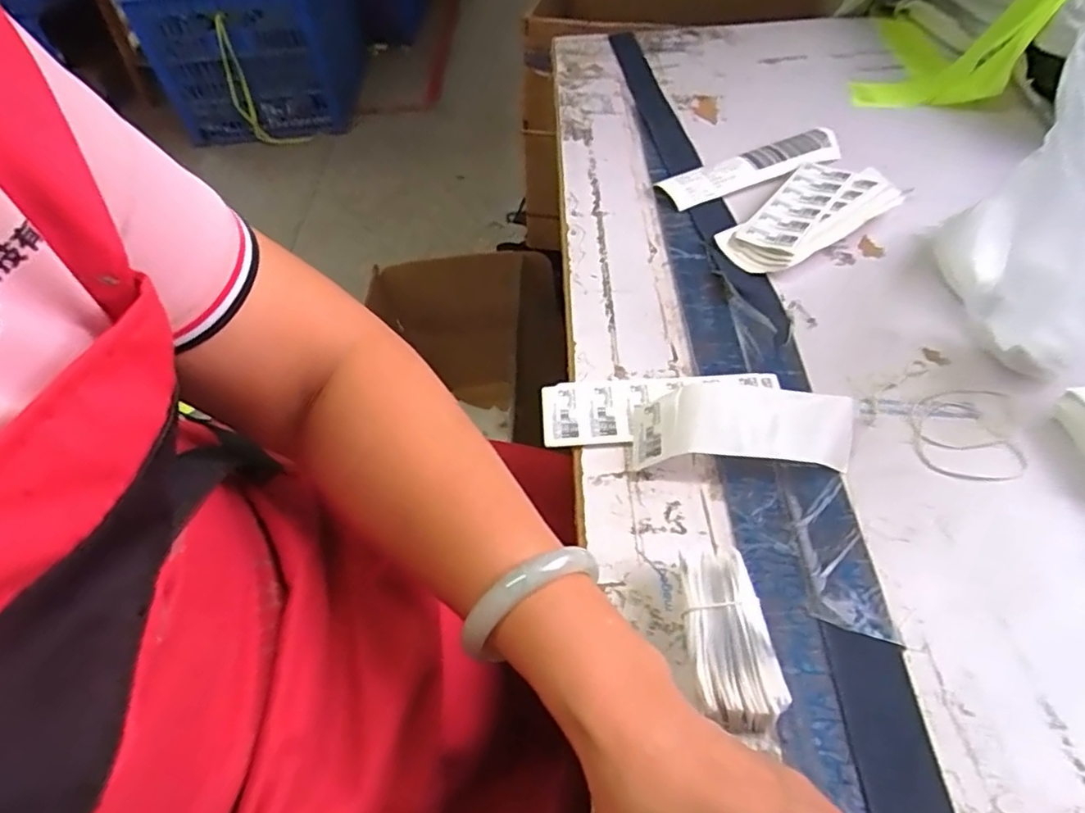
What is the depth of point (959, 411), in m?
0.404
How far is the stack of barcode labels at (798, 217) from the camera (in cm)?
55.9
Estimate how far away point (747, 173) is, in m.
0.603
